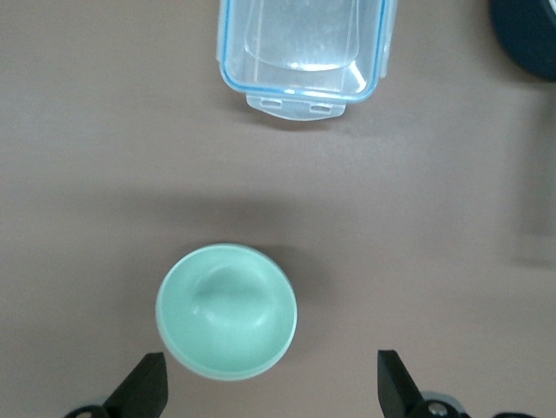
can u tell if the green bowl near (226, 300) is left or right of gripper
A) left
B) right
A) left
Teleop check — nudging the hand 30 centimetres forward, would it still be short of the green bowl near (226, 300)?
A) No
B) Yes
A) No
